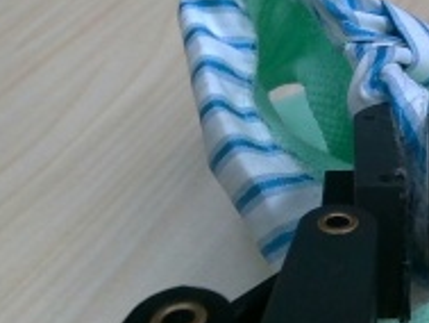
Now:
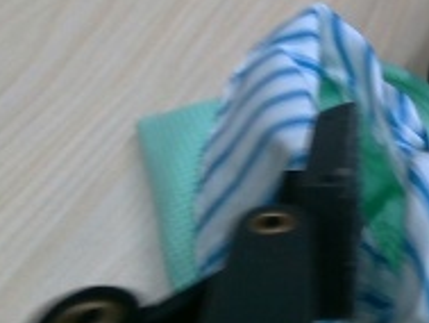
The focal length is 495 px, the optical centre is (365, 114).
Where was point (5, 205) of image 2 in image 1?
[138, 175]
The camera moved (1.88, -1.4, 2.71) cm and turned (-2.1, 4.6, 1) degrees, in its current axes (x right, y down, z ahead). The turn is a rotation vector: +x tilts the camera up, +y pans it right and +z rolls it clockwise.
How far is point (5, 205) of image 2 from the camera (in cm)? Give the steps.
Same point in image 1: (138, 175)
Lens distortion: too large to triangulate
Depth by eye ≈ 19.2 cm
